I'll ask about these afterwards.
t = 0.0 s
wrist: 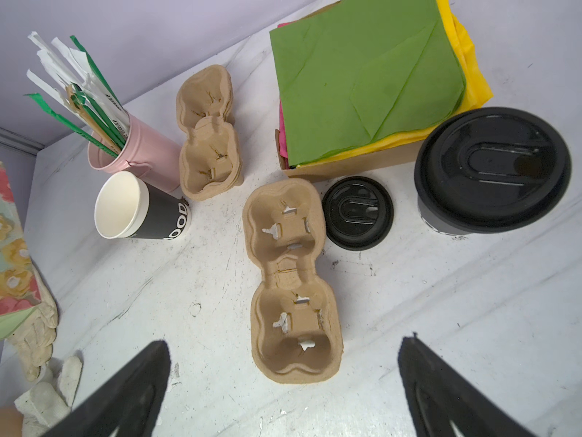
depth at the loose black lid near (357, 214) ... 302 mm
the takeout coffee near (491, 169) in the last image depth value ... 173 mm
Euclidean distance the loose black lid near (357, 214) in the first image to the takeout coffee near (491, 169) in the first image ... 143 mm
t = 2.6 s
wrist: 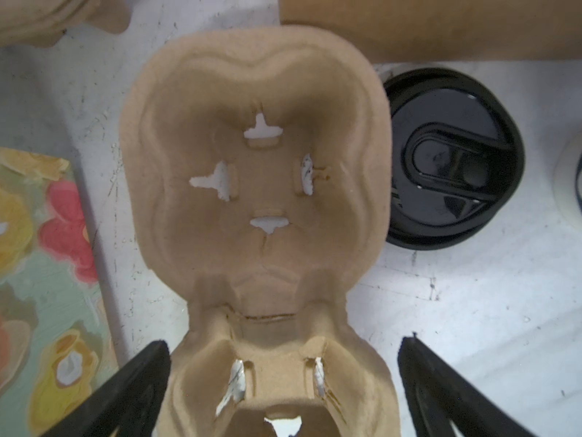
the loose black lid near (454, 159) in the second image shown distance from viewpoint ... 123 mm
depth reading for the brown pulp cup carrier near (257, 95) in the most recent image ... 105 mm
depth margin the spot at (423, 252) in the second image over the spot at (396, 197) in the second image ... 23 mm
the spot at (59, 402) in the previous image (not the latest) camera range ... 419 mm
